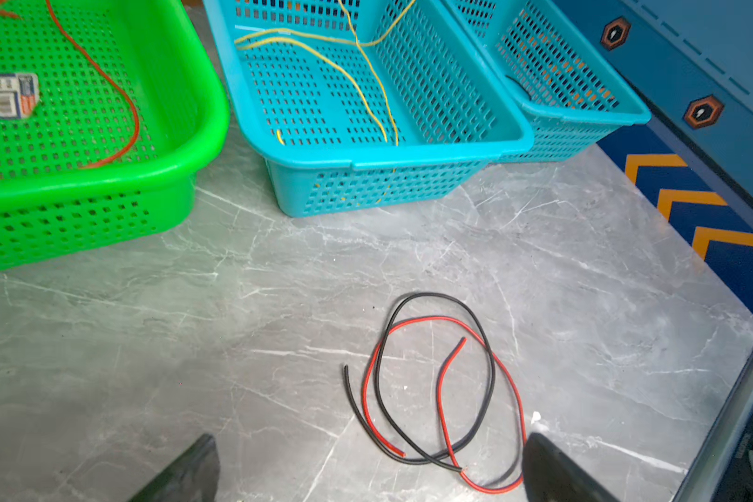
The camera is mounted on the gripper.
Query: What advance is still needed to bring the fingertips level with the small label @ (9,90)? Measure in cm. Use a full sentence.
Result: To be level with the small label @ (9,90), the gripper must still advance 23.7 cm.
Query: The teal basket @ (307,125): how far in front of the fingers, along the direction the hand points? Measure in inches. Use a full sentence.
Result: Along the gripper's pointing direction, the teal basket @ (307,125) lies ahead of the fingertips by 12.8 in.
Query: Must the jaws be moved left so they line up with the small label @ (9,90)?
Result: yes
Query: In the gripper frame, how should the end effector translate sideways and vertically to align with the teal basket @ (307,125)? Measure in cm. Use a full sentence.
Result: It's 7.5 cm left and 6.9 cm up in the gripper's frame.
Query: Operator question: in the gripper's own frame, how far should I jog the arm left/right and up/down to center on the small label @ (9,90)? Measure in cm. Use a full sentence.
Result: It's 30.6 cm left and 9.9 cm up in the gripper's frame.
